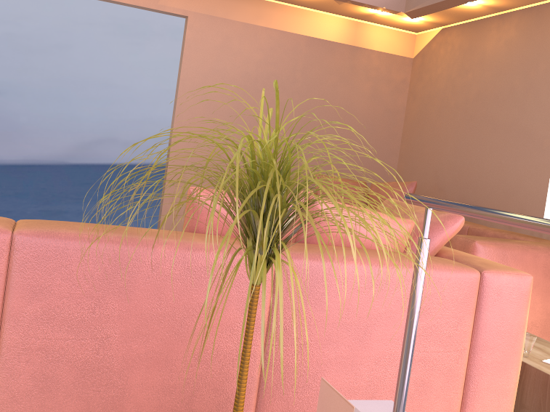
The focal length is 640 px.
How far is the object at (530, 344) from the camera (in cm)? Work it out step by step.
Endpoints: (533, 334), (524, 356)
True size ≈ 9.6 cm
Size in pixels = √((533 - 524)² + (356 - 334)²) = 24 px
Depth = focal length · true size / size in pixels = 640 · 9.6 / 24 = 256.0 cm
